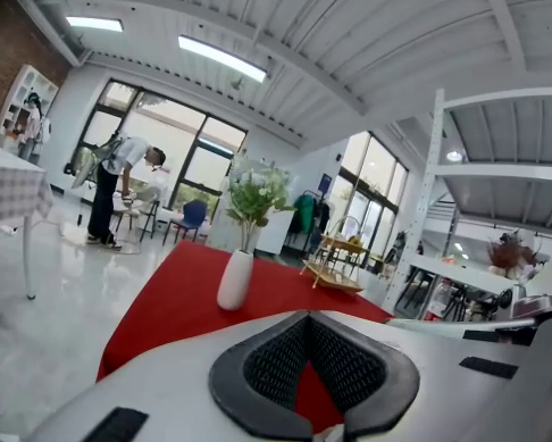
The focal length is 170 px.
Q1. which is deeper pixel [316, 294] or pixel [274, 139]
A1. pixel [274, 139]

Q2. Need the farther of pixel [353, 107] and pixel [164, 101] from the camera.
A2. pixel [164, 101]

Q3. Can you tell if pixel [200, 207] is more than 4 metres away from the camera? Reply YES or NO.
A3. NO

